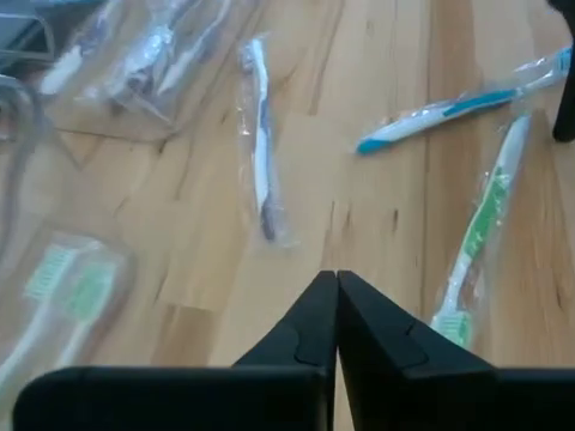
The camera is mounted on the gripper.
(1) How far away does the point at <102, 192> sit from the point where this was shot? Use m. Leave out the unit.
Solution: 0.259
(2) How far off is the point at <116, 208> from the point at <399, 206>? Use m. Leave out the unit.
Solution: 0.176
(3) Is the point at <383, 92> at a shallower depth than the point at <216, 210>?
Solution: no
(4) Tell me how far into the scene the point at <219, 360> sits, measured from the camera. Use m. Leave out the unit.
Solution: 0.191
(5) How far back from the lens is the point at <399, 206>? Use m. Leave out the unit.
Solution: 0.228
